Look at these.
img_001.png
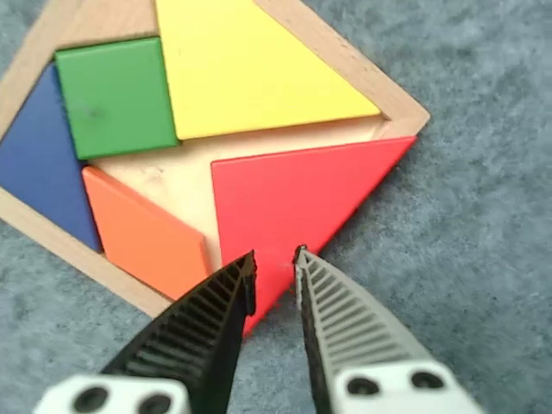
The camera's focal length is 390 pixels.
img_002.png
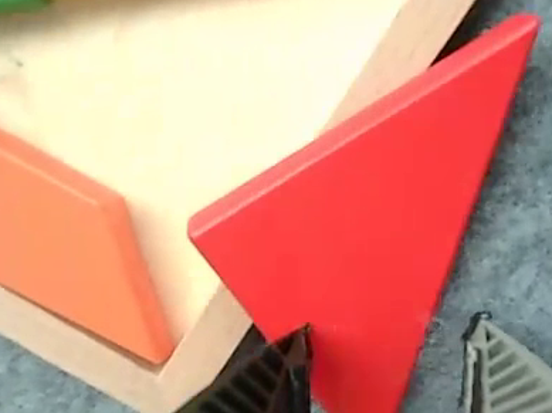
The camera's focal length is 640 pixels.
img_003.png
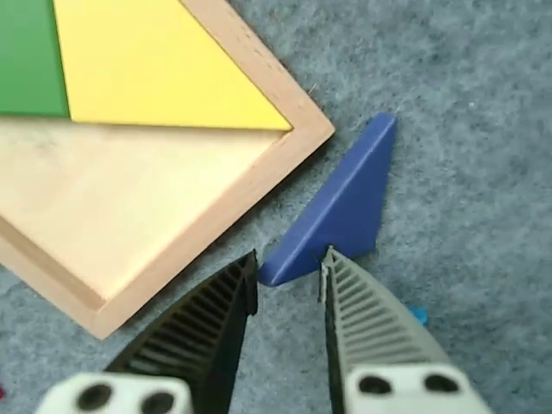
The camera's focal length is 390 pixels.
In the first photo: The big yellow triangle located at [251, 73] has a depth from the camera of twelve centimetres.
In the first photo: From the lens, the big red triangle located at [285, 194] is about thirteen centimetres away.
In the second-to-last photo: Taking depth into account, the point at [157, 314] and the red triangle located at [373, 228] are five centimetres apart.
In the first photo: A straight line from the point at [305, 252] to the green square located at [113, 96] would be eight centimetres long.
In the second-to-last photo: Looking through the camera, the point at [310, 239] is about eleven centimetres away.
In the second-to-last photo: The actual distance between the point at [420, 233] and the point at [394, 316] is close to two centimetres.
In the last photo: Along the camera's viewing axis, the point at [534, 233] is thirteen centimetres out.
